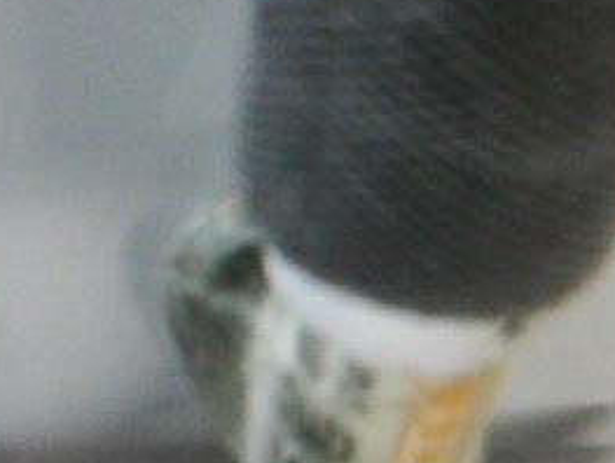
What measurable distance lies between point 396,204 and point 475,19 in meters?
0.01

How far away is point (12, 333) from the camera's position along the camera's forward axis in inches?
4.55

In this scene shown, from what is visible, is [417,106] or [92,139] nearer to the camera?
[417,106]

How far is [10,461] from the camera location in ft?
0.42

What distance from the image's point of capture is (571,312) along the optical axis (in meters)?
0.13

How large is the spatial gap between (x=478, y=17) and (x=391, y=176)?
0.01m

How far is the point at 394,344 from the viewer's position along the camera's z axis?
0.260 ft

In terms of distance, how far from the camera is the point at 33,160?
4.03 inches

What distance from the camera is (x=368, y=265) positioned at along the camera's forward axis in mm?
78

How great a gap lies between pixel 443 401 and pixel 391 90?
23 mm

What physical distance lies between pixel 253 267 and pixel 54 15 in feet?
0.09

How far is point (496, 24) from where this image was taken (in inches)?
2.65

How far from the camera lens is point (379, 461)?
8.4 centimetres

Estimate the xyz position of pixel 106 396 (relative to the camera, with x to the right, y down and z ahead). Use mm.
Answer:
(-22, 18, 123)

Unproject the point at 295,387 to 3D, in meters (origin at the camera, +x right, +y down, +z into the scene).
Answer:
(-0.001, 0.011, 0.082)

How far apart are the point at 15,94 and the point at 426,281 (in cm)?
4.2

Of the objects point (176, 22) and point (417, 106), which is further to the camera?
point (176, 22)

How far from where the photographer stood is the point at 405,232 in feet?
0.25

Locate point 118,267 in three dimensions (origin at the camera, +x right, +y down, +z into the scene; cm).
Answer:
(-1.9, 0.4, 11.2)

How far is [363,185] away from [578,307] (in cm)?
5.6
